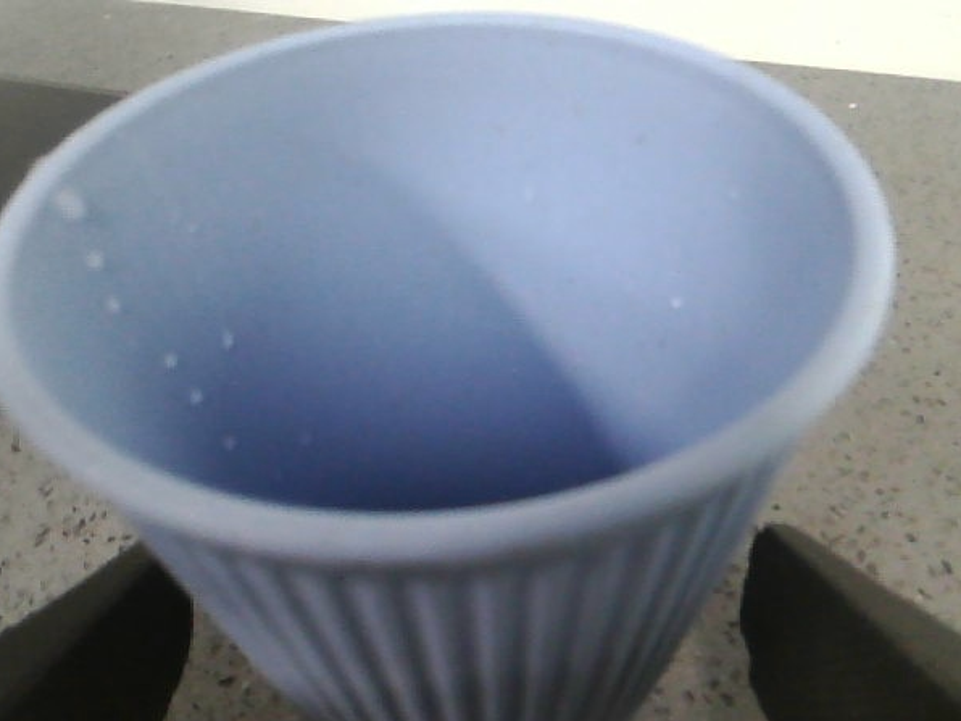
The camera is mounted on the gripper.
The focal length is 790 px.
How far does the TCP still need to travel forward to reach the level of the pale blue ribbed cup? A rough figure will do. -> 0.02 metres ahead.
